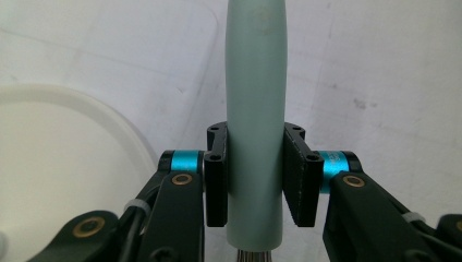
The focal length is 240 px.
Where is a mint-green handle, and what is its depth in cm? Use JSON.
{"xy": [257, 28], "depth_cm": 8.1}
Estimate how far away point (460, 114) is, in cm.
15.7
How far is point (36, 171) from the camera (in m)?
0.14
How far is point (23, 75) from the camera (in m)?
0.17
